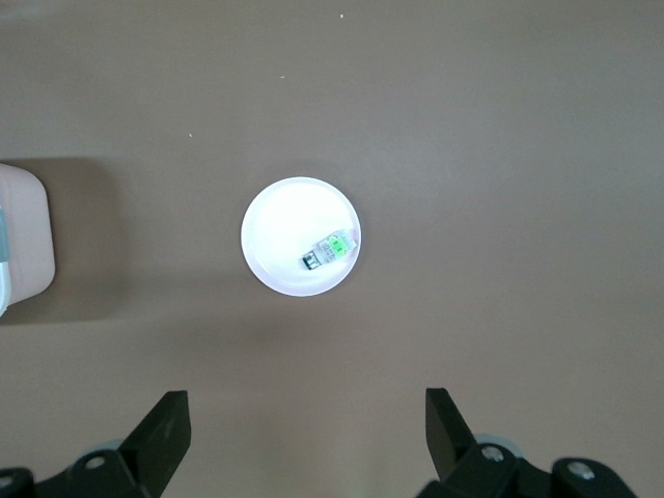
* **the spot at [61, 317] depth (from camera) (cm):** 64
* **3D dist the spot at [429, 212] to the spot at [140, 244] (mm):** 458
